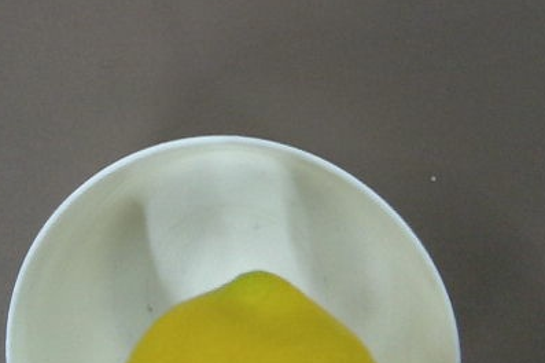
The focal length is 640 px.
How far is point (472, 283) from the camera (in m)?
0.202
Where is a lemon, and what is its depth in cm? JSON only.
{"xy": [250, 345], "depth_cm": 13.9}
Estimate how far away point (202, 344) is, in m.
0.141
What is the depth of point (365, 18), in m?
0.200
